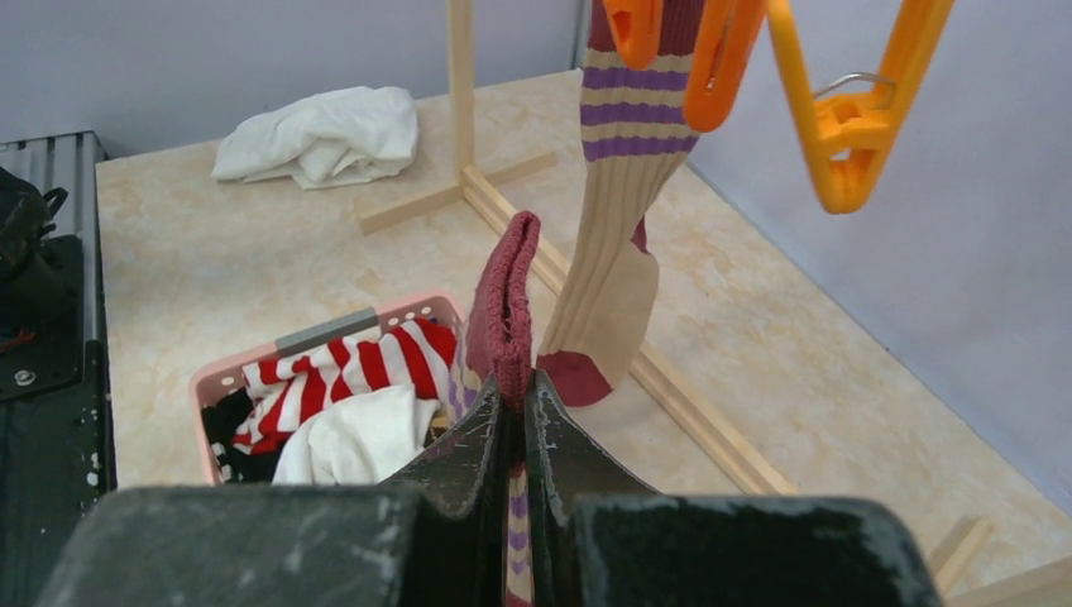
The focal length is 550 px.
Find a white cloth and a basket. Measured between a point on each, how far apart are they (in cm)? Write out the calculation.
White cloth: pixel (322, 133), depth ≈ 63.8 cm
Basket: pixel (316, 335), depth ≈ 42.9 cm
Gap in the image plane ≈ 23.9 cm
Depth gap = 63.8 - 42.9 = 20.9 cm
Distance = √(gap in the image plane² + depth gap²) = √(23.9² + 20.9²) = 31.7 cm
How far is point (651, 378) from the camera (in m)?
0.51
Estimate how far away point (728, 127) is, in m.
0.72
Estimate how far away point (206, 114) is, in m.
0.75
